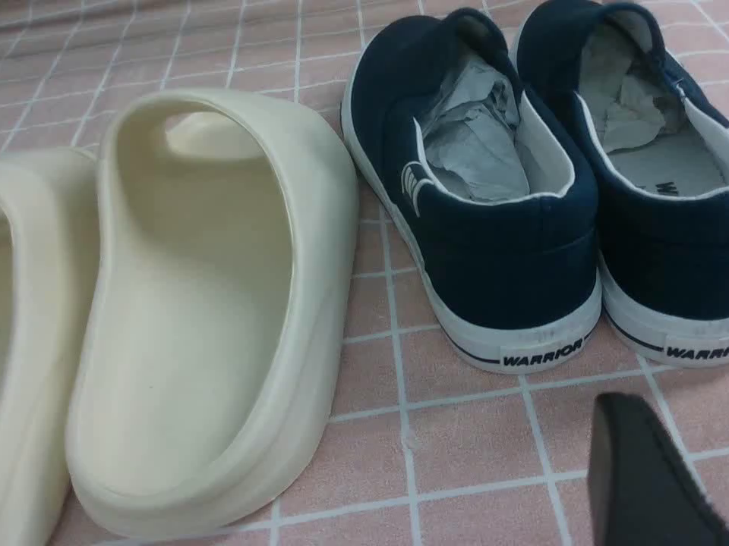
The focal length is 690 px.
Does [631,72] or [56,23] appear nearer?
[631,72]

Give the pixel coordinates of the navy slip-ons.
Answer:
[500,190]

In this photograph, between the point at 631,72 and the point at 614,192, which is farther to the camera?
the point at 631,72

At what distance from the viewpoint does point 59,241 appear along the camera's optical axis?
317 mm

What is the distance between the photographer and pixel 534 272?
0.256m

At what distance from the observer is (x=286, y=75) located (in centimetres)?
55.0

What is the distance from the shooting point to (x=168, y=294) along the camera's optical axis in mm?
332

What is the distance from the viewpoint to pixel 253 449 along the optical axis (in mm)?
247

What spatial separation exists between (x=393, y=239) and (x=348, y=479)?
0.146 m

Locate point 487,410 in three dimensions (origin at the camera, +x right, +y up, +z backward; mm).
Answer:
(52, -58, -285)

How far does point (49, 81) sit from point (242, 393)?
46.6cm

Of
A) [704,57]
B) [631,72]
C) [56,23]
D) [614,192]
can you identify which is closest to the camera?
[614,192]

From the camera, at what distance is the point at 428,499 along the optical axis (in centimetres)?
26.1

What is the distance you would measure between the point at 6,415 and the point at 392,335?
16.0cm

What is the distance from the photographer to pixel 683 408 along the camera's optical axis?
0.267 meters

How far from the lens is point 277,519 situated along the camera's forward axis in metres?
0.270

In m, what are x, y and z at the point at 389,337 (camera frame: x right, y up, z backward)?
(0.012, -0.031, -0.328)

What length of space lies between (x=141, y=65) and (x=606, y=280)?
0.484m
